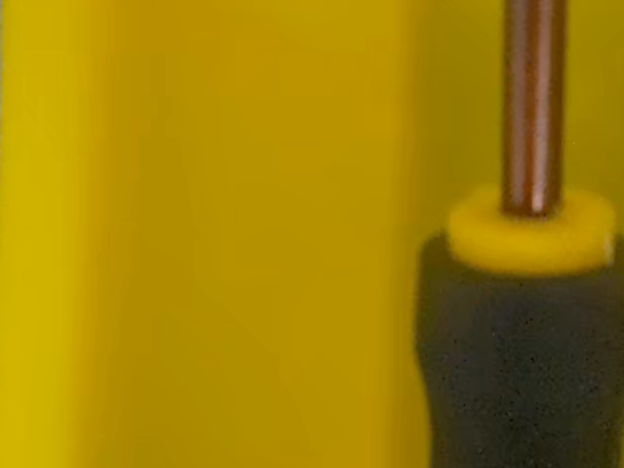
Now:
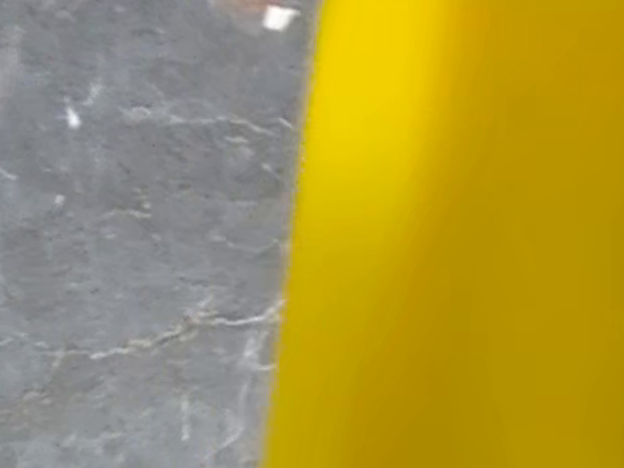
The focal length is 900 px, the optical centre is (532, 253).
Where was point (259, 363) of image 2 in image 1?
hidden
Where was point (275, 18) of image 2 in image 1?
out of view
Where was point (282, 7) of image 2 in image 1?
out of view
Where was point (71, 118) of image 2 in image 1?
out of view
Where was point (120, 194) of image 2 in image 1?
out of view
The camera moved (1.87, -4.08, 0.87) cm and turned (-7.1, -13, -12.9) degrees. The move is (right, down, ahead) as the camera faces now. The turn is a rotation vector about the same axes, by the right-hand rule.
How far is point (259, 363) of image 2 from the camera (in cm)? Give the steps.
Same point in image 1: hidden, so can't triangulate
Depth: about 16.6 cm
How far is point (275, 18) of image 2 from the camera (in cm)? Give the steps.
Same point in image 1: out of view, so can't triangulate
Depth: about 16.2 cm
